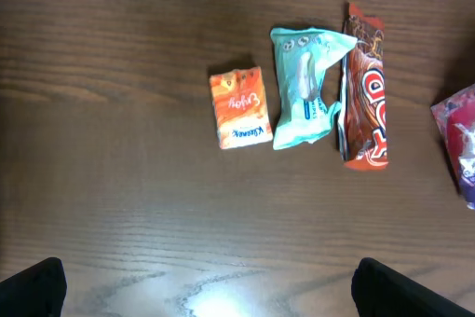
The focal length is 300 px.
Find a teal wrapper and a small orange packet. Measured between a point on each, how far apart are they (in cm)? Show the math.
Teal wrapper: pixel (312, 48), depth: about 28.4 cm
Small orange packet: pixel (236, 85), depth: about 29.5 cm
Gap across the image: about 7.8 cm
Depth gap = 29.5 - 28.4 = 1.1 cm
Straight-line distance = sqrt(gap across the image^2 + depth gap^2) = sqrt(7.8^2 + 1.1^2) = 7.9 cm
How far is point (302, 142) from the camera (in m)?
0.305
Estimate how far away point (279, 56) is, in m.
0.303
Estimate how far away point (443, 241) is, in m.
0.340
